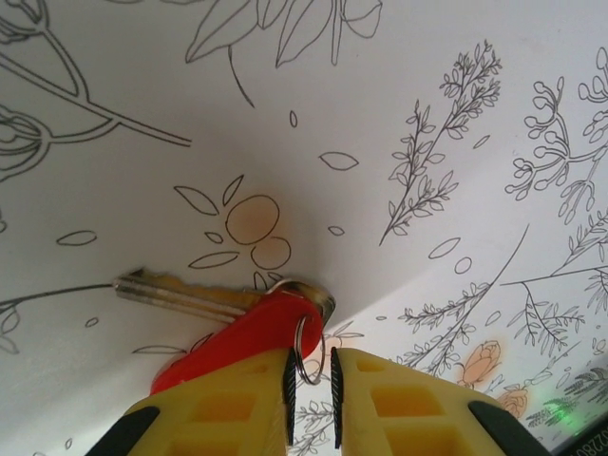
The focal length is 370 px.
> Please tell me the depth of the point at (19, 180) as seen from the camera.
Around 6.6 cm.
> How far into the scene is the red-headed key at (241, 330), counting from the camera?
Around 9.0 cm.
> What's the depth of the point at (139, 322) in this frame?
Around 8.4 cm.
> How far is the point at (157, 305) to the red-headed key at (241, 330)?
Around 2.1 cm.
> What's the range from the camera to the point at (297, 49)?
Around 7.5 cm.
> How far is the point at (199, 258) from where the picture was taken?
Around 8.4 cm.
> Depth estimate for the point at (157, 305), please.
Around 8.4 cm.
